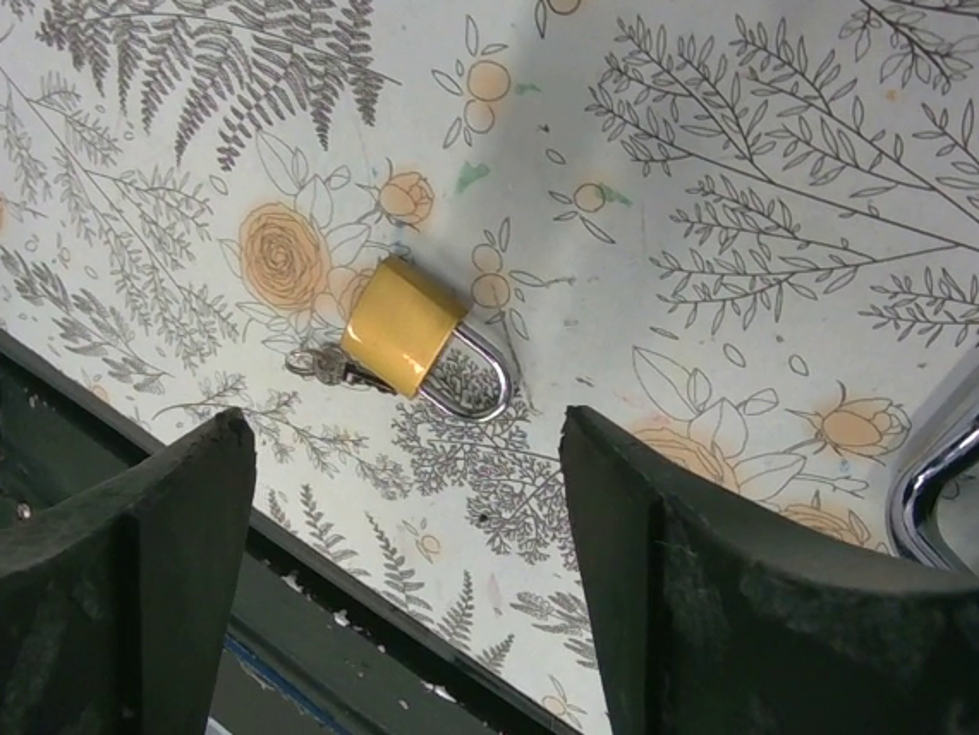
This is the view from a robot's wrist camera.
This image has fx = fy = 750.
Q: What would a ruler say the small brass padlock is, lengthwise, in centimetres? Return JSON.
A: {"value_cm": 5.8}
